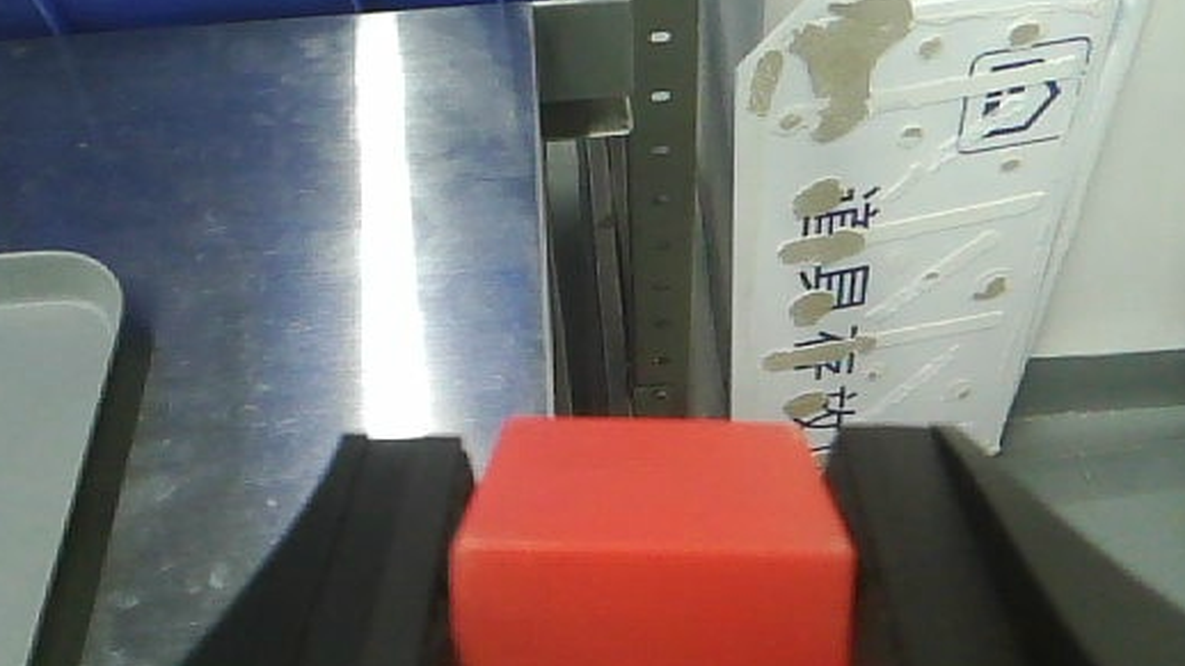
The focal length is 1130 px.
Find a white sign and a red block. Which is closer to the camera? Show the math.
White sign: pixel (945, 195), depth ≈ 92.0 cm
Red block: pixel (653, 607), depth ≈ 9.0 cm
Comparison: 9.0 < 92.0
Closer to the camera: red block
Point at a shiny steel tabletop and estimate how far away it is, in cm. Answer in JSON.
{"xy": [376, 170], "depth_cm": 43.7}
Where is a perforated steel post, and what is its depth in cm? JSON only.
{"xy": [659, 33], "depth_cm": 70.5}
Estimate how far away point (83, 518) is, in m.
0.335
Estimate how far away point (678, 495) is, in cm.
9.6
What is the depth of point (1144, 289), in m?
1.096
